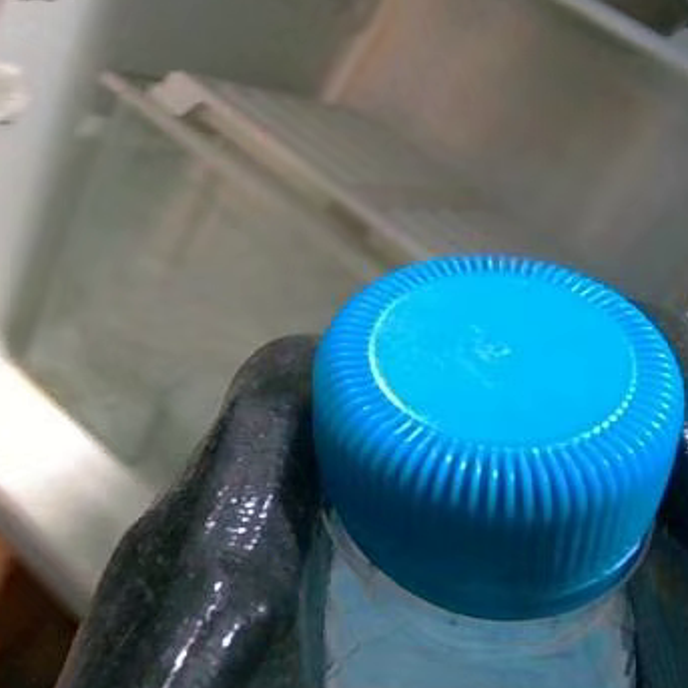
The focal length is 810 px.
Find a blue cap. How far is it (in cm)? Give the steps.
Location: (500, 400)
Opposite edges: (314, 406), (670, 465)
Apparent size = sqrt((670 - 314)^2 + (465 - 406)^2) = 361 px
Real size ≈ 2.9 cm
Depth = focal length * real size / apparent size = 810 * 2.9 / 361 = 6.5 cm
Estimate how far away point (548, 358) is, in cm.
6.9
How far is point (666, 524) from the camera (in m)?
0.066
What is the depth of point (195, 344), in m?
0.527
